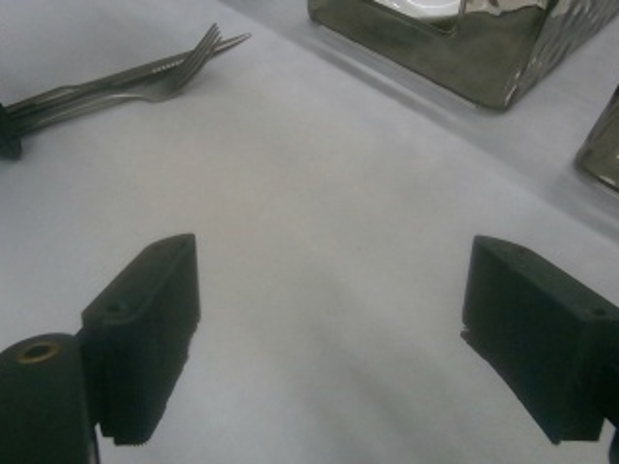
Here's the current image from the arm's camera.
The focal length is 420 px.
Taking depth into account, what's the distance between the point at (x=608, y=374) and the point at (x=592, y=383)?
0.003 m
camera to the point at (x=532, y=109) distance pls
0.225 m
I'm wondering how far the point at (x=217, y=348) is from the point at (x=184, y=43).
0.218 m
How far does the point at (x=532, y=109) sit from the point at (x=186, y=439)?
0.227 m
Camera distance of the point at (x=186, y=439)?
0.150 m
Is the point at (x=608, y=374) at less than 0.03 m from the camera?
no
From this vantage point, how far off is the point at (x=217, y=348)?
0.168 m
